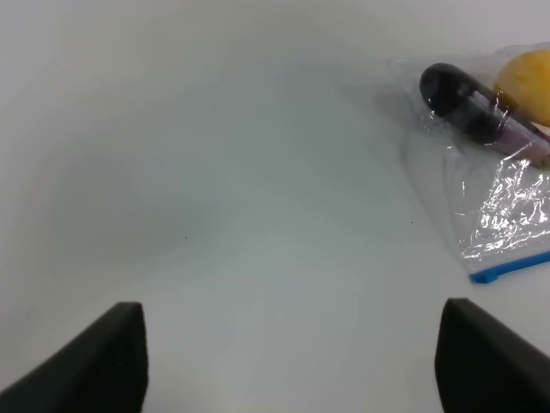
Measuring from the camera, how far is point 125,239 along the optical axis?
0.322 m

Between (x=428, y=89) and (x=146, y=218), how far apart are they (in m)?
0.221

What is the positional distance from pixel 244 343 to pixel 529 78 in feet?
0.866

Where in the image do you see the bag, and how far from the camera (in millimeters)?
[503, 211], 354 millimeters

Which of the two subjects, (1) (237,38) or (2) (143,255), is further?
(1) (237,38)

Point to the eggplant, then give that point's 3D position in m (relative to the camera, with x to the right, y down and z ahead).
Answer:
(468, 107), at (0.137, -0.068, 0.370)

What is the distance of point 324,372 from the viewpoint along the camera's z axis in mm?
276

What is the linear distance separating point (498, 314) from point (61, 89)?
1.132 feet

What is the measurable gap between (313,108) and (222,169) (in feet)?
0.313

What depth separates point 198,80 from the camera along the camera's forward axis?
423 millimetres

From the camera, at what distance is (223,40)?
0.459m

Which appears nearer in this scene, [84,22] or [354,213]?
[354,213]

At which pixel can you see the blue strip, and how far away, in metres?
(509,269), 0.324 metres

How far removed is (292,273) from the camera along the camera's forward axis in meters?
0.314

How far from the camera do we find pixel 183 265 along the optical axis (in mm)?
313

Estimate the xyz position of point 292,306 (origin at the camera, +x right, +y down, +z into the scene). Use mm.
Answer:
(11, 59, 300)

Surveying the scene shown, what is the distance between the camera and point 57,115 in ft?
1.272

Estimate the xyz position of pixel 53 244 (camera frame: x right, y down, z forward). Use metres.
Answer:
(-0.132, 0.025, 0.317)

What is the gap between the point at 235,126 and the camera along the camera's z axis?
39.2cm

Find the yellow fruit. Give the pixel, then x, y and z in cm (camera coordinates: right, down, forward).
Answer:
[528,82], at (17.6, -8.4, 36.4)
